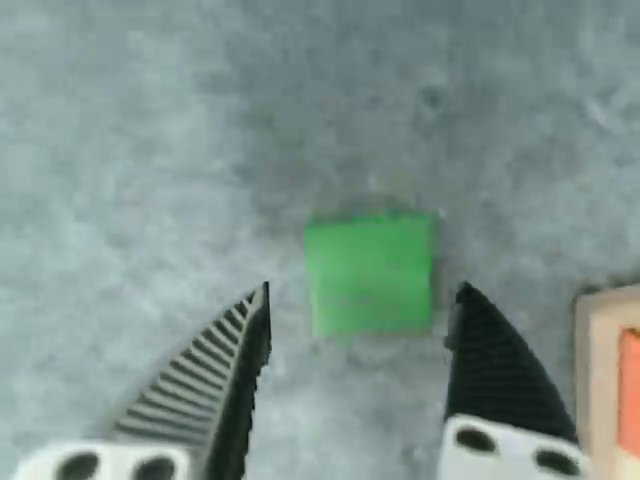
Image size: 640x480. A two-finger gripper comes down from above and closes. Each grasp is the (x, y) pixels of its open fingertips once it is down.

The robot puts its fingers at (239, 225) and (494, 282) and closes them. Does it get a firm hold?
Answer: Yes

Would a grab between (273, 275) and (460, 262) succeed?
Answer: Yes

